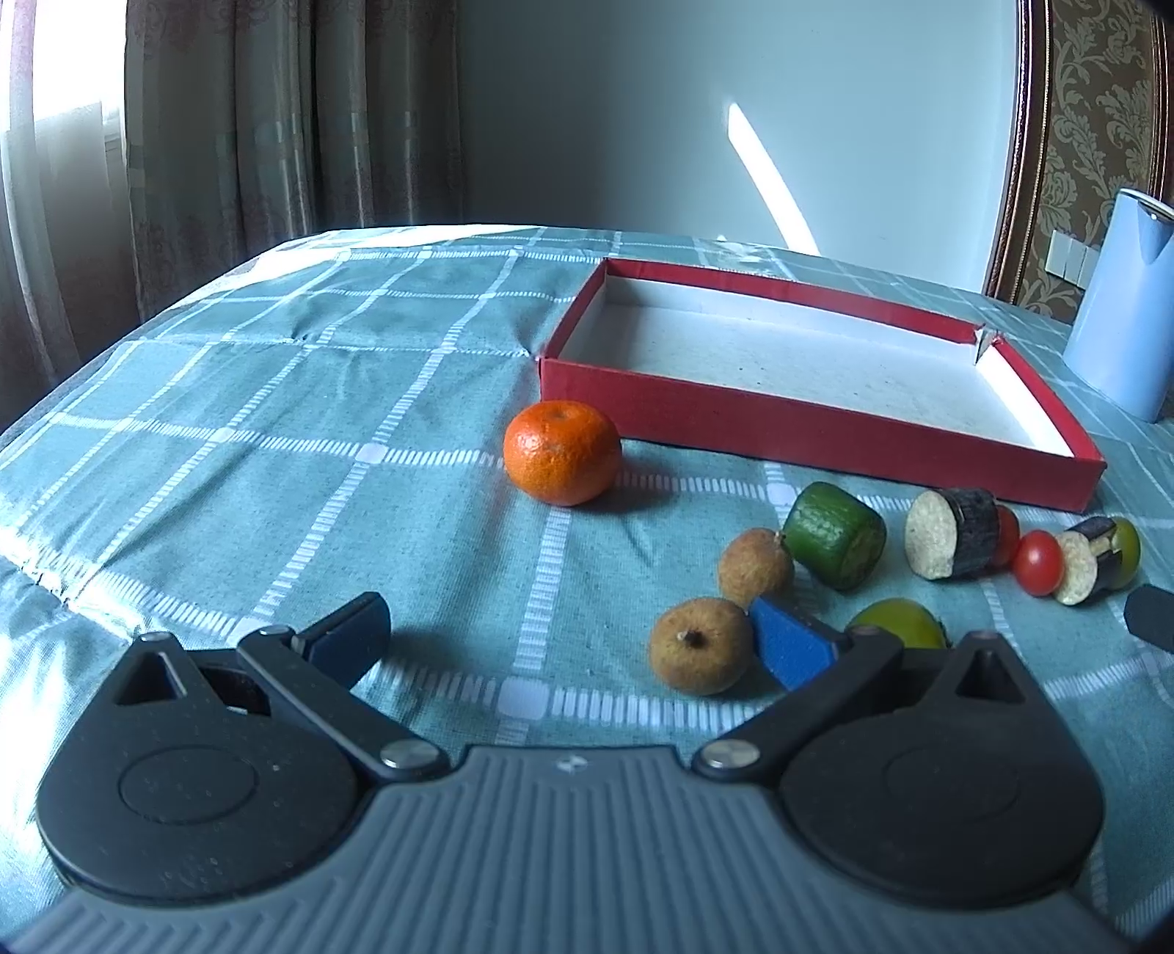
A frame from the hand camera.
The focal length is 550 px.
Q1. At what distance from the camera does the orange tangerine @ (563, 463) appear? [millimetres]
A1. 194 millimetres or so.

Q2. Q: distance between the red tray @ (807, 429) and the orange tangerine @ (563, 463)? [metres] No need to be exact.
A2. I'd say 0.11 metres.

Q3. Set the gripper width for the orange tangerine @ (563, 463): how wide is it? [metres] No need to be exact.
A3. Something like 0.04 metres.

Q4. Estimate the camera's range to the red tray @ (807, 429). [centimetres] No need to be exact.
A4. Estimated at 22 centimetres.

